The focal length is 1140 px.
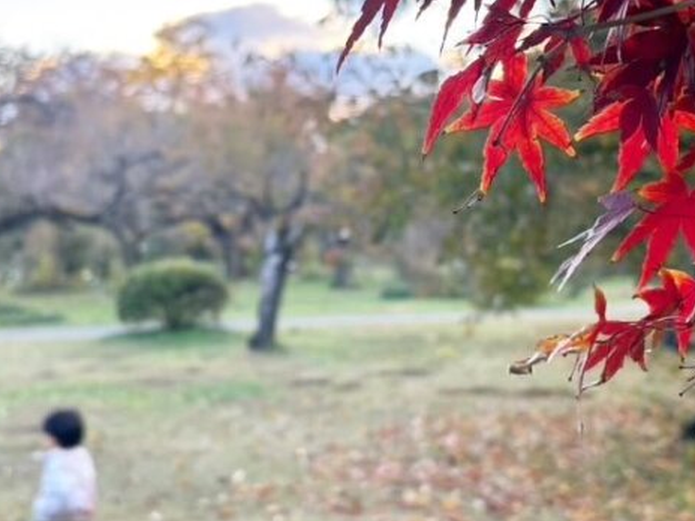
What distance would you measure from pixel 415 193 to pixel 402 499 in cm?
202

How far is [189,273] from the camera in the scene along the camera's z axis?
16.9 metres

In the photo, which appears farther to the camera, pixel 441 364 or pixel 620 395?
pixel 441 364

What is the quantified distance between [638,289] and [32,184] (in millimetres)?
22802

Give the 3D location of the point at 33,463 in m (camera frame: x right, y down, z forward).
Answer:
(-2.09, 1.35, 7.64)

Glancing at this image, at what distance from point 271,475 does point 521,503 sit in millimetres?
1660

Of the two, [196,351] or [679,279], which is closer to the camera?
[679,279]

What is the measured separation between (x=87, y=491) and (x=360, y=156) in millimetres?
3798

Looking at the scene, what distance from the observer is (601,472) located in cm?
759

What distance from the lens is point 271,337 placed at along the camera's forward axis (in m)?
15.2

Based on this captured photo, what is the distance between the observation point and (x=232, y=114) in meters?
19.4

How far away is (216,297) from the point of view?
17.1m

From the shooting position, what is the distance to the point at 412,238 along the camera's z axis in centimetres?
2229

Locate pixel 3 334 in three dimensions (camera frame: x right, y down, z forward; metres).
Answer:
(-5.25, 1.13, 17.37)

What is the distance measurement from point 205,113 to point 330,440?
44.8 feet

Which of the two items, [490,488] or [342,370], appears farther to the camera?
[342,370]

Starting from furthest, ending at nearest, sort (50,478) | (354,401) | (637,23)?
1. (354,401)
2. (50,478)
3. (637,23)

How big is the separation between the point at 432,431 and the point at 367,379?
3274 millimetres

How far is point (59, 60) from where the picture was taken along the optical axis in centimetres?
2307

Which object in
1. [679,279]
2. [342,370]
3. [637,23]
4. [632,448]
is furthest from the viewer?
[342,370]

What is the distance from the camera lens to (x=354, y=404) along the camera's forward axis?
10.6 meters

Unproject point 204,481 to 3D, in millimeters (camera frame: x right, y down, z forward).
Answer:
(-905, 1388, 7267)

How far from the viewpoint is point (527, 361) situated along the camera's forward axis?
120cm
